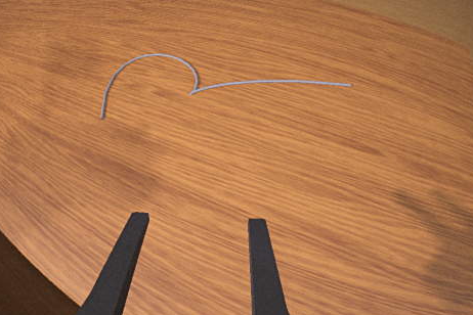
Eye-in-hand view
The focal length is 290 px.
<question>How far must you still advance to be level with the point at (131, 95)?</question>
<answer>26.0 cm</answer>
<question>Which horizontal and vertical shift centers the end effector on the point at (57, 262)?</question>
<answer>left by 16.1 cm / down by 14.2 cm</answer>
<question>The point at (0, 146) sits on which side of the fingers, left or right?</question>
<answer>left</answer>
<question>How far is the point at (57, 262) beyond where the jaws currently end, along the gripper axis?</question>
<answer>7.1 cm</answer>
